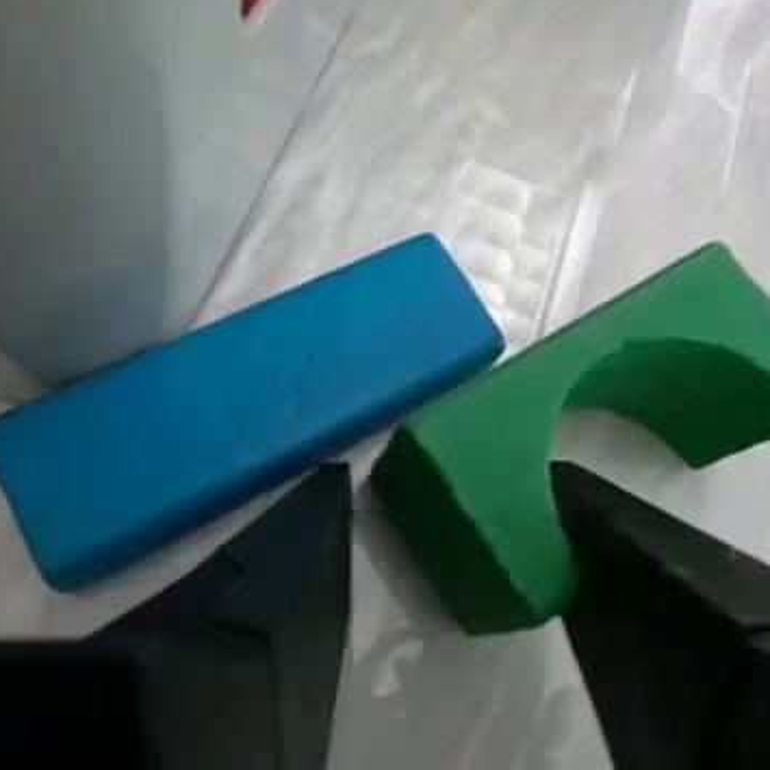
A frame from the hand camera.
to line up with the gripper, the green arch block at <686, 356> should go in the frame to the left.
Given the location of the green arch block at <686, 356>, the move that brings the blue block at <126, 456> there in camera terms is 8.1 centimetres to the right, 1.4 centimetres up and 1.0 centimetres forward.
